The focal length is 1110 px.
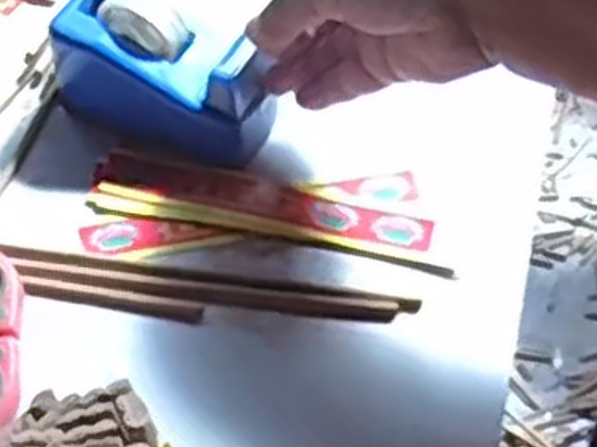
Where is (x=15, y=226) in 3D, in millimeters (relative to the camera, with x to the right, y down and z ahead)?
(-123, 2, 475)

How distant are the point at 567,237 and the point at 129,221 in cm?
59.4

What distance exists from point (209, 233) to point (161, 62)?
0.078m

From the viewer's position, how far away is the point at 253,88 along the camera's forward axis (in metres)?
0.484

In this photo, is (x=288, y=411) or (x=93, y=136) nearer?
(x=288, y=411)

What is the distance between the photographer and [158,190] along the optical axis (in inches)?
19.01

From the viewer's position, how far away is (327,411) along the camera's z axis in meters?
0.427

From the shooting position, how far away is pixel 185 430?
42.5 cm

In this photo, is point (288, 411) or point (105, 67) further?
point (105, 67)

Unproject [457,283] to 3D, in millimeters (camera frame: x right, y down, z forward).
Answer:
(63, 24, 458)

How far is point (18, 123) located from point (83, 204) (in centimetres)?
5.9

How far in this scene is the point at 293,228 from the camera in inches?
18.56

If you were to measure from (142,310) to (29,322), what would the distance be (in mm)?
46

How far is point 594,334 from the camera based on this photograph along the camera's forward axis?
0.942 meters

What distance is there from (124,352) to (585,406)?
1.802 feet

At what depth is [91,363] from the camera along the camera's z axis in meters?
0.438

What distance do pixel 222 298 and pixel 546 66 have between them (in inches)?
6.26

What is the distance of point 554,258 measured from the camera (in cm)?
98.3

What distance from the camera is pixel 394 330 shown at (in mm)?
445

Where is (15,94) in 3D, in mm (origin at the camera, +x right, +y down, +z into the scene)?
(-134, -61, 517)
